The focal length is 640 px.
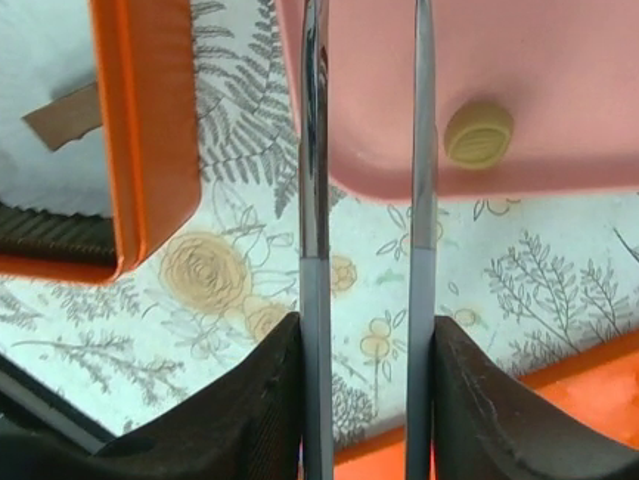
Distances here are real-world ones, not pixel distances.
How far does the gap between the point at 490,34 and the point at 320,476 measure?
0.523 feet

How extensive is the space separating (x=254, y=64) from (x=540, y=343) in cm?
16.0

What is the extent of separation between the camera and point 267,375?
0.333 feet

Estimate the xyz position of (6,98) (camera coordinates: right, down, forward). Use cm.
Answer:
(-12.2, -5.5, 26.0)

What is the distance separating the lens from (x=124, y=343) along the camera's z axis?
1.011 ft

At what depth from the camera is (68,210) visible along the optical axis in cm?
25.2

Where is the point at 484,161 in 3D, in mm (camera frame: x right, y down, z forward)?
(57, -27, 217)

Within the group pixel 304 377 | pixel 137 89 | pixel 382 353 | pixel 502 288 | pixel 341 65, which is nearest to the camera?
pixel 304 377

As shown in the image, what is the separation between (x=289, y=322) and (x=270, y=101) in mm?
131

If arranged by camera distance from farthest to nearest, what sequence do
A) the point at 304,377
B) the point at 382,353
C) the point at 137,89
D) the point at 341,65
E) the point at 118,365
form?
the point at 118,365, the point at 382,353, the point at 341,65, the point at 137,89, the point at 304,377

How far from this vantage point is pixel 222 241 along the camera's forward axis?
0.896ft

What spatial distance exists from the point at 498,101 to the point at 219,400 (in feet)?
0.547

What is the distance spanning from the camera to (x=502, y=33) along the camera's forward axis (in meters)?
0.212

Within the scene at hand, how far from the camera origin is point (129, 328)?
304 millimetres

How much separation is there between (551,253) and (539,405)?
16.8 centimetres

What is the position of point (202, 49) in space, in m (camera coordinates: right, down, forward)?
(-0.043, -0.070, 0.241)

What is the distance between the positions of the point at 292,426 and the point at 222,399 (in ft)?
0.039

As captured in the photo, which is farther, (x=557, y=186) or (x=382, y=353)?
(x=382, y=353)

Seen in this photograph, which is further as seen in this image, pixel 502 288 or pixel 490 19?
pixel 502 288

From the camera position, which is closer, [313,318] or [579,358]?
[313,318]

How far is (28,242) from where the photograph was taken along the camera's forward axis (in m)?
0.236

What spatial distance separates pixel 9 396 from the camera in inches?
13.52

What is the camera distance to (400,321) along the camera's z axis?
0.888 feet
